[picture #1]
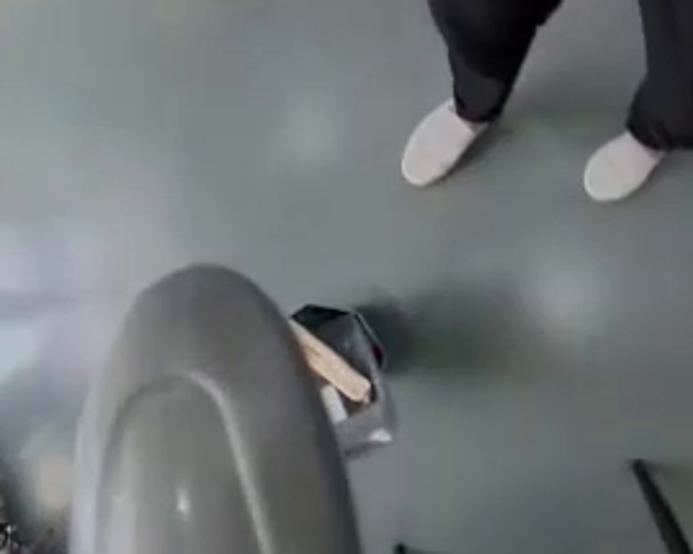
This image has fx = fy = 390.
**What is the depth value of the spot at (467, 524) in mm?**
about 910 mm

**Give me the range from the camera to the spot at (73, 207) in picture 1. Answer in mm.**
about 1050 mm

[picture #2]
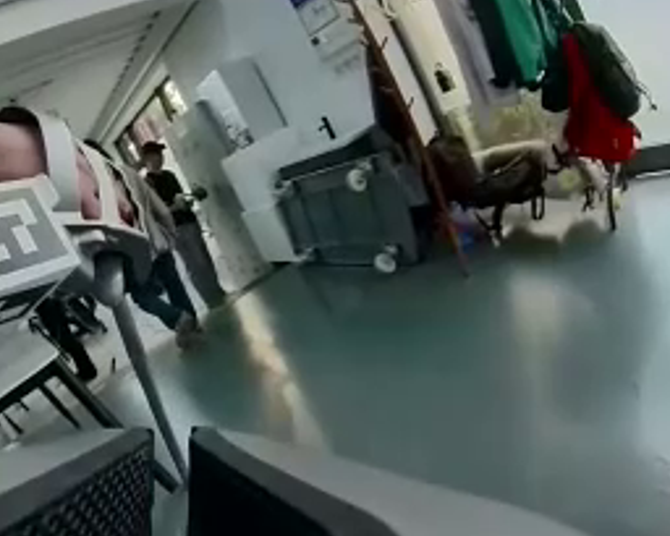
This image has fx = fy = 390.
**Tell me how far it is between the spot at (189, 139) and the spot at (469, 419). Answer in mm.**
about 3105 mm

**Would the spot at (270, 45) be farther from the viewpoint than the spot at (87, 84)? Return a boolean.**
false

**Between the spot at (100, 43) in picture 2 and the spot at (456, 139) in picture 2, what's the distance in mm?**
about 3116 mm

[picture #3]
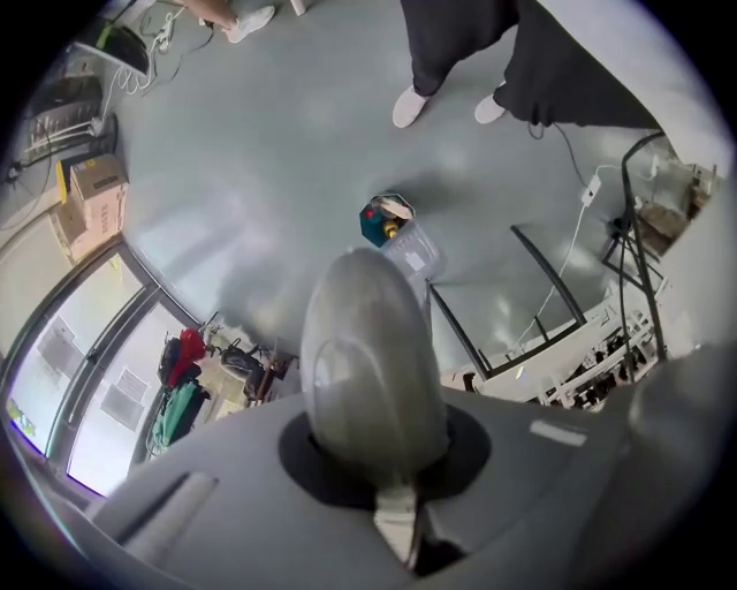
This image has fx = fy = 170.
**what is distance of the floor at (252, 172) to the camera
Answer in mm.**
about 695 mm

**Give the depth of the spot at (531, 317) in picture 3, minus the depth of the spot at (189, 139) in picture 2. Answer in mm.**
-1911 mm

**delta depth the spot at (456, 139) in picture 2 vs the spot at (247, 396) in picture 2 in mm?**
about 611 mm

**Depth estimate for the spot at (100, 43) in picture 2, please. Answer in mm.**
about 2865 mm

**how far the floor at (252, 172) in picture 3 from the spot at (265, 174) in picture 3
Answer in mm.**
about 79 mm

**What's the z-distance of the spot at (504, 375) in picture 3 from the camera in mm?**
about 566 mm

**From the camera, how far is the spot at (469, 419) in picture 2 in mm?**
about 1211 mm

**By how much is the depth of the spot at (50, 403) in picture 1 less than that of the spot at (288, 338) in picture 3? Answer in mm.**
532 mm

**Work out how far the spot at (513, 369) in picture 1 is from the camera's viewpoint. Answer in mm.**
about 901 mm

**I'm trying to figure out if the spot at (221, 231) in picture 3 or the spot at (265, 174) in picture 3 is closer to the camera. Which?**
the spot at (265, 174) in picture 3

